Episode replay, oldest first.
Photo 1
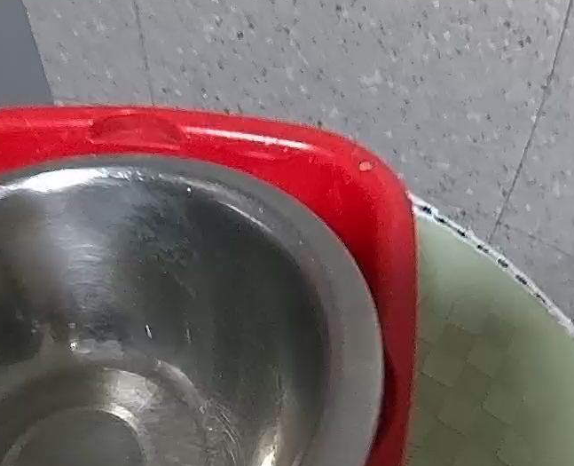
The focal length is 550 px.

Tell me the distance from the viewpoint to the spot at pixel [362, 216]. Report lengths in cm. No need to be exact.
It's 19 centimetres away.
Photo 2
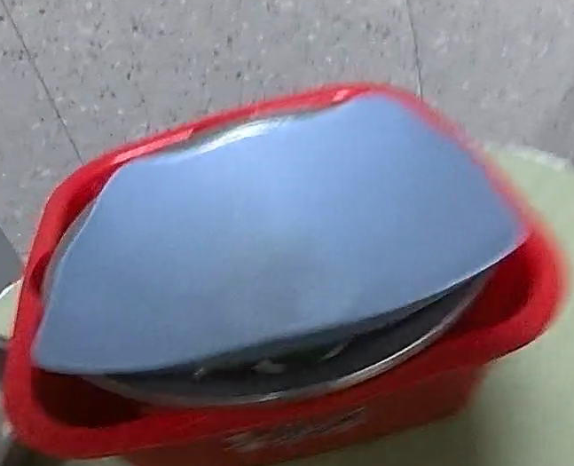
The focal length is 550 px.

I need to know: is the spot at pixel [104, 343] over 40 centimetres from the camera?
no
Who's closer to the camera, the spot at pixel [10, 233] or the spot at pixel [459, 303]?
The closer one is the spot at pixel [459, 303].
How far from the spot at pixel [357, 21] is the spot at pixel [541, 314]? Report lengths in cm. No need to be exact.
approx 71 centimetres
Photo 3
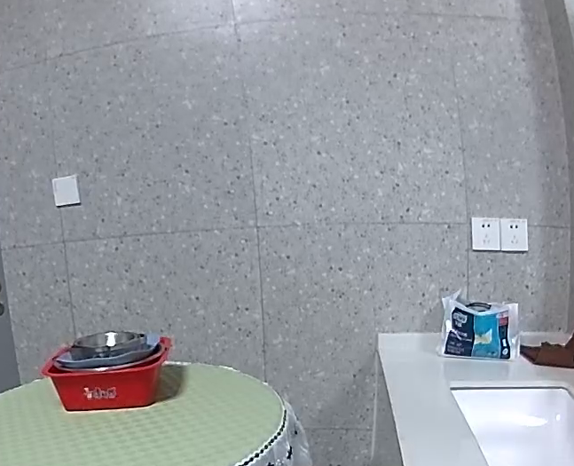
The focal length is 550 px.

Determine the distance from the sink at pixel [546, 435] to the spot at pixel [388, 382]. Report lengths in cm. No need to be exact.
That's roughly 38 centimetres.
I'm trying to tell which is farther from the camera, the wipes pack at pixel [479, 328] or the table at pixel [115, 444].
I think the wipes pack.
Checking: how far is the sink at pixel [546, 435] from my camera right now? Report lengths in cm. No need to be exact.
It's 102 centimetres away.
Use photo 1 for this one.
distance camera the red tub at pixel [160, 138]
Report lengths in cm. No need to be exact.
It's roughly 21 centimetres from the lens.
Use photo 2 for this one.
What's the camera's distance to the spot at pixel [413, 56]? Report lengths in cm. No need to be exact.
Roughly 82 centimetres.
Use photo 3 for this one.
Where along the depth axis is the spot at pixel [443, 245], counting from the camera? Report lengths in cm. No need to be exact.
150 centimetres.
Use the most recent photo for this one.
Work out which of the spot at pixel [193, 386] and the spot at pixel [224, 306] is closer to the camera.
The spot at pixel [193, 386] is nearer the lens.
